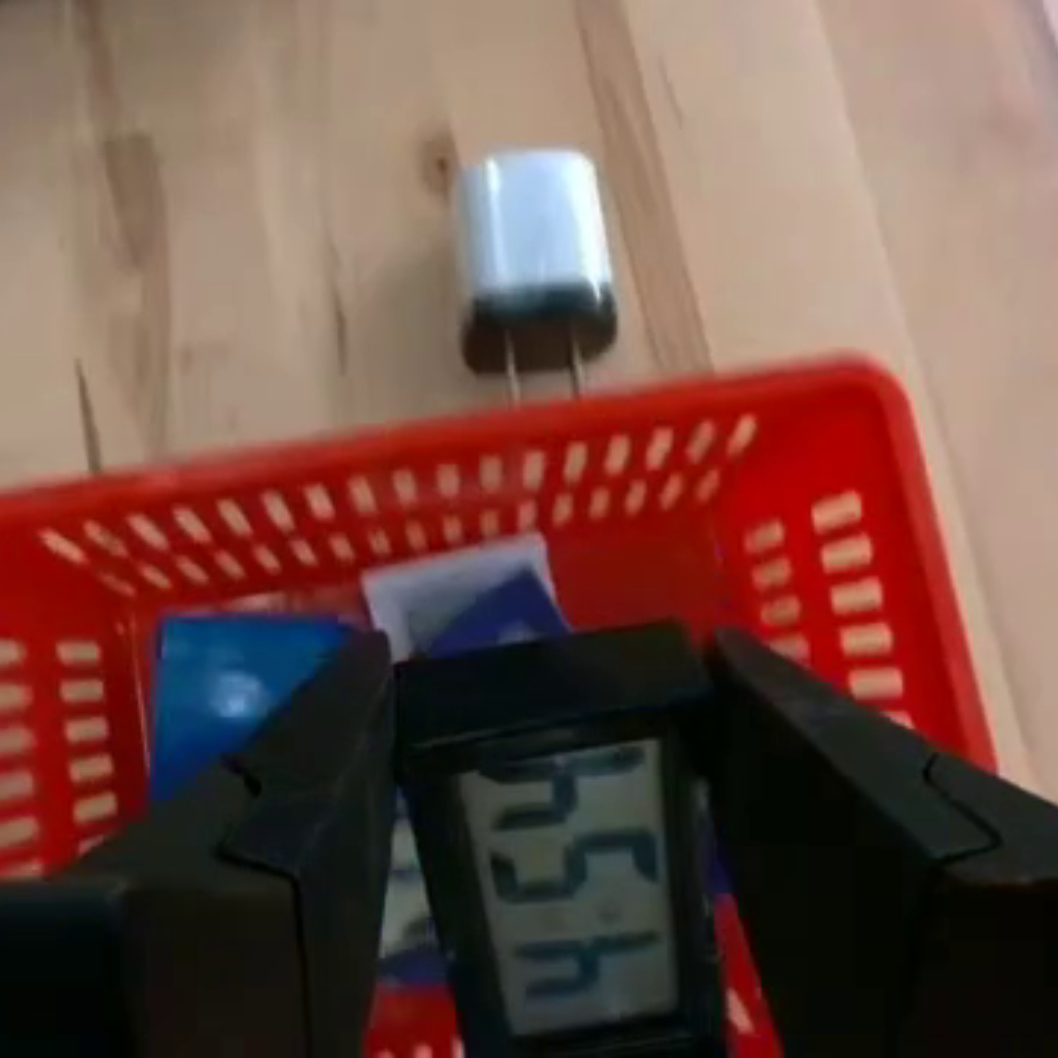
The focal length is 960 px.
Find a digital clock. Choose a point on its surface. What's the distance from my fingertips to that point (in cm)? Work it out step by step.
Where the fingertips would meet: pixel (566, 685), depth: about 10.9 cm
Digital clock: pixel (542, 724), depth: about 9.5 cm
Forward = object depth - fingertip depth = 9.5 - 10.9 = -1.4 cm
Right of the fingertips: about -0.4 cm
Down from the fingertips: about 0.1 cm
Total distance = sqrt(forward^2 + right^2 + down^2) = sqrt((-1.4)^2 + (-0.4)^2 + 0.1^2) = 1.5 cm
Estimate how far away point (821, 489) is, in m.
0.159
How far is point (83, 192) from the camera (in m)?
0.208
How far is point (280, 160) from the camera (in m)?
0.209
